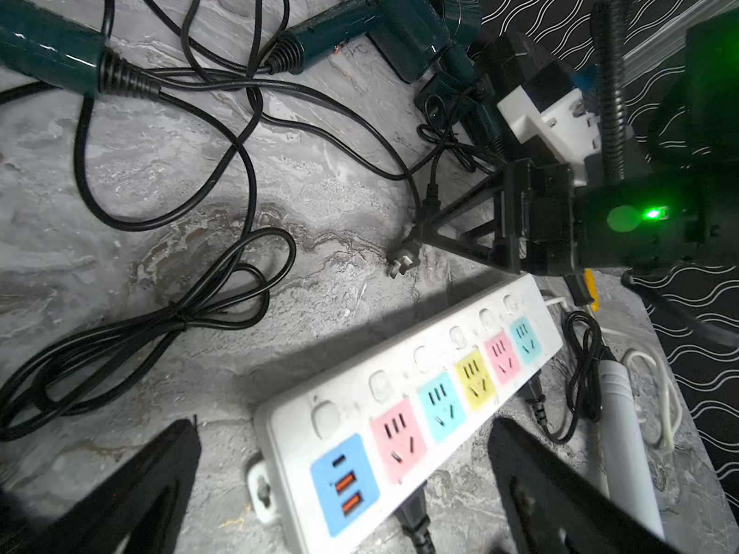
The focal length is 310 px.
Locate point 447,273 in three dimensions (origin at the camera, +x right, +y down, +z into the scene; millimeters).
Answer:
(76, -5, 313)

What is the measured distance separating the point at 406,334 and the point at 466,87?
1.003 ft

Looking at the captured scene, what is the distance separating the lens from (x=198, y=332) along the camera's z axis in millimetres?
174

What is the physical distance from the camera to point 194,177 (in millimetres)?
196

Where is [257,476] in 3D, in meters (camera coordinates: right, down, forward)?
(-0.062, 0.102, 0.171)

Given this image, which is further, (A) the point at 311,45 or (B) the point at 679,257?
(A) the point at 311,45

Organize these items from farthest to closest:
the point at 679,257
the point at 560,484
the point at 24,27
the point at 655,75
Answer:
the point at 655,75 → the point at 679,257 → the point at 24,27 → the point at 560,484

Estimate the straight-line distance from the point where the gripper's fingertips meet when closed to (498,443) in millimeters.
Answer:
46

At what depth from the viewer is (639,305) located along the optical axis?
22.51 inches

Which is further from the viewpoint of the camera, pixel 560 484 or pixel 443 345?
pixel 443 345

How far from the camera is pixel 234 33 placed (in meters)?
0.25

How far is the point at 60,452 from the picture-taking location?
0.428ft

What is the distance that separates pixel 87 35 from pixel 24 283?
12.3 cm

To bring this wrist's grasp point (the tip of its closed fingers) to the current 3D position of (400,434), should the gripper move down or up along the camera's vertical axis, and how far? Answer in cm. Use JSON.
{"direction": "down", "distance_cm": 4.1}

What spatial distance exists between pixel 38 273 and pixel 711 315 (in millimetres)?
839

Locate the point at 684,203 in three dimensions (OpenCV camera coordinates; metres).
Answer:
(0.175, -0.039, 0.186)

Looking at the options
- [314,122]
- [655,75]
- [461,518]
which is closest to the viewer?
[461,518]

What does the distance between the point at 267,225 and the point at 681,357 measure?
0.74 meters

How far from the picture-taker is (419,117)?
36.7 centimetres

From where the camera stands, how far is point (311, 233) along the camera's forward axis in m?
0.24

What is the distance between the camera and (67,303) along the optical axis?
14.4cm

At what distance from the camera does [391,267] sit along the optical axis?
0.887 ft

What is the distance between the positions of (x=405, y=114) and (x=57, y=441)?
377 mm

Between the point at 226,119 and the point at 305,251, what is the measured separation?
11.1cm

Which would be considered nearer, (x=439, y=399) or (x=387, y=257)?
(x=439, y=399)

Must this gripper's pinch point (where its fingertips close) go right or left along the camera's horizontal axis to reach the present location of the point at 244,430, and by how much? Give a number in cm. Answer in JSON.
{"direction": "left", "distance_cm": 6.4}

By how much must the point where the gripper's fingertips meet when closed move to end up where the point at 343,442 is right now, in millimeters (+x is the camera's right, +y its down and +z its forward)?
(-7, 36, 72)
